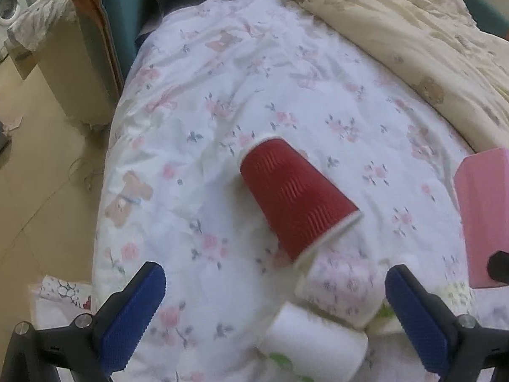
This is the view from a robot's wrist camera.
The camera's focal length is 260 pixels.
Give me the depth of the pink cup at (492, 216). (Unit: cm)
Maybe 12.8 centimeters.

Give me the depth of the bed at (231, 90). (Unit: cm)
Maybe 36.2 centimeters.

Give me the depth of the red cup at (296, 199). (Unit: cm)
Maybe 22.9 centimeters.

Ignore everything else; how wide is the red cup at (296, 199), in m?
Something like 0.068 meters.

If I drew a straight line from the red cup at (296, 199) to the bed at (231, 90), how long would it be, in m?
My estimate is 0.223 meters.

